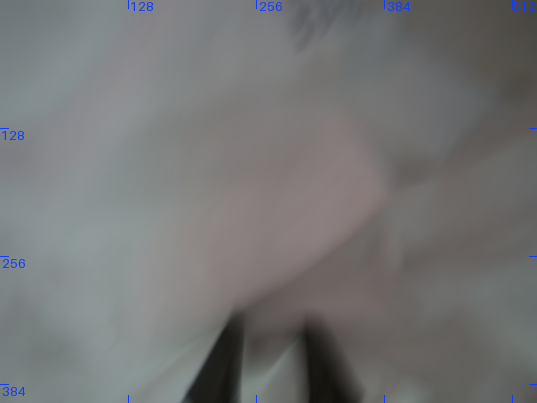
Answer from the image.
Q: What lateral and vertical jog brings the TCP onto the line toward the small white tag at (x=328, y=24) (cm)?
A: 2.2 right / 10.3 up
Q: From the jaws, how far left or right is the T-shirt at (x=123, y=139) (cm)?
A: 5.1 left
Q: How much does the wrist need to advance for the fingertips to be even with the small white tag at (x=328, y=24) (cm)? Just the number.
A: 3.1
